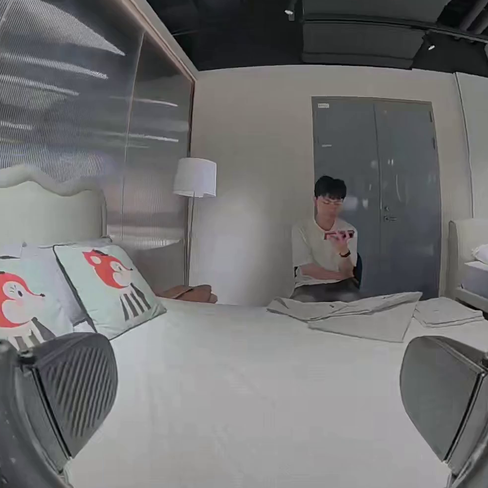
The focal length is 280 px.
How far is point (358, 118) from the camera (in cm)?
291.6
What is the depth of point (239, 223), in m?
2.956
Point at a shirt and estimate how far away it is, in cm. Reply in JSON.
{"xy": [309, 244], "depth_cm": 171.4}
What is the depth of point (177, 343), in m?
0.869
